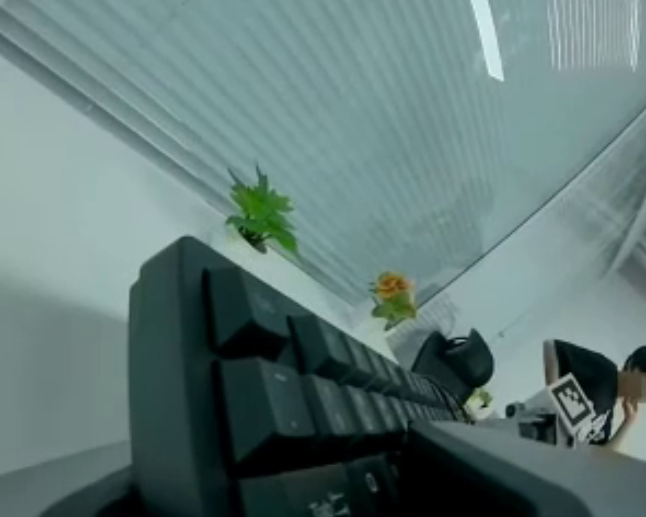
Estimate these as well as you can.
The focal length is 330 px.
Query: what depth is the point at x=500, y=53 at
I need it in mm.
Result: Roughly 485 mm.
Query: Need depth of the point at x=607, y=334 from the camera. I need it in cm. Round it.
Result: About 209 cm from the camera.
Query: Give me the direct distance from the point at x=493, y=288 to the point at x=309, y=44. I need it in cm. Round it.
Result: They're about 109 cm apart.
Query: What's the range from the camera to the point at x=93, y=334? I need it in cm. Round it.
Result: Looks like 20 cm.
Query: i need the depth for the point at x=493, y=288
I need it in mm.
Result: Roughly 1161 mm.
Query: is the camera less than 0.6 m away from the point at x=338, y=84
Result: Yes
